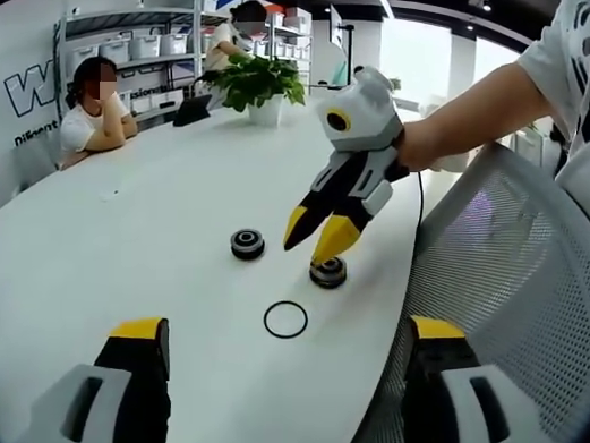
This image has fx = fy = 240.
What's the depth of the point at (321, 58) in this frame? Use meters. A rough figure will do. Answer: 4.46 m
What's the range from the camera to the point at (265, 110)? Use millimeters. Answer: 847 mm
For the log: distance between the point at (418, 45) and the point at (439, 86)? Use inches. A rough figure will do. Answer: 39 in
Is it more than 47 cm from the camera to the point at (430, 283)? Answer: nope
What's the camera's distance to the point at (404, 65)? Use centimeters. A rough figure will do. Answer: 390 cm
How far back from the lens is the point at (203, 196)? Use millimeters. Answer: 422 mm
